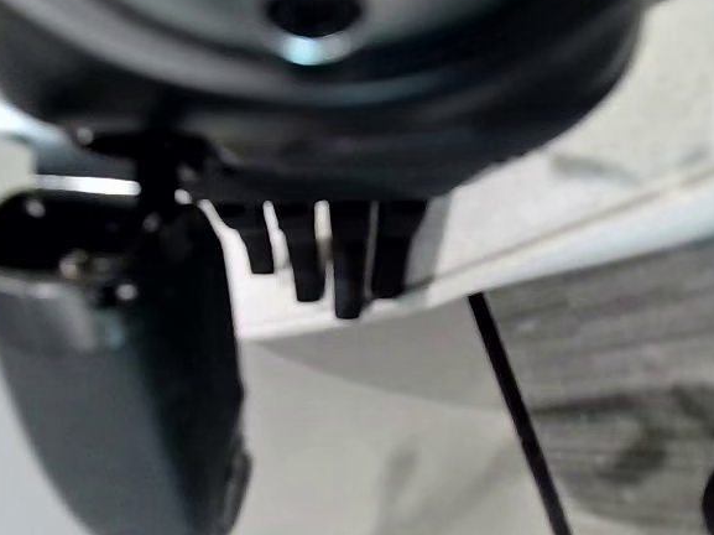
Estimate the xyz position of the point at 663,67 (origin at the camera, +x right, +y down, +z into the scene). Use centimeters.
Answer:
(8.6, -5.6, 11.2)

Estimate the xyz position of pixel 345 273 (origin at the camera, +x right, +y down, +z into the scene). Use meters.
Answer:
(-0.005, 0.002, 0.145)

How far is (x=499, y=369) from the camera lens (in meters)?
0.765

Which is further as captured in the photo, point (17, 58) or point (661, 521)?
point (661, 521)

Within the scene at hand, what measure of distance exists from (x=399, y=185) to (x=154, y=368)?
0.054m

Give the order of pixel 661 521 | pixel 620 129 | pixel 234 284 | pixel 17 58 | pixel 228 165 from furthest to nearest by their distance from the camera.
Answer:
1. pixel 661 521
2. pixel 234 284
3. pixel 620 129
4. pixel 228 165
5. pixel 17 58

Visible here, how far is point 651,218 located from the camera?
0.372ft

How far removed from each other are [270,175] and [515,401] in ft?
2.697

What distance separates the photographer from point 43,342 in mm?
53

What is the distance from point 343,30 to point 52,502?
0.479 m

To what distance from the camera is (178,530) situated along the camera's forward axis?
2.94 inches

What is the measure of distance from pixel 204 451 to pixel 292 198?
0.057m

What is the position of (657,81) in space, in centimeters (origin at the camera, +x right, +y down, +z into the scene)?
(8.5, -5.3, 11.3)

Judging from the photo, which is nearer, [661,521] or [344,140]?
[344,140]

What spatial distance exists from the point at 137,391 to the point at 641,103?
0.149m

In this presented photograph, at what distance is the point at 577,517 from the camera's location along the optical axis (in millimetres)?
732

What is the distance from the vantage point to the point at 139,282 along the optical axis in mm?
57

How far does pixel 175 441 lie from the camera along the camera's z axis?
0.067m

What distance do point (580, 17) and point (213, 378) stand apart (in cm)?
8.0

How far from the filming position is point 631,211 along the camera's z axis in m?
0.115

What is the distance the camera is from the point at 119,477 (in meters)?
0.066

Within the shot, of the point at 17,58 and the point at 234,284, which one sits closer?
the point at 17,58

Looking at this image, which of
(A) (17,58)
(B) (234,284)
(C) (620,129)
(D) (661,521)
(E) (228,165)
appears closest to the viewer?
(A) (17,58)
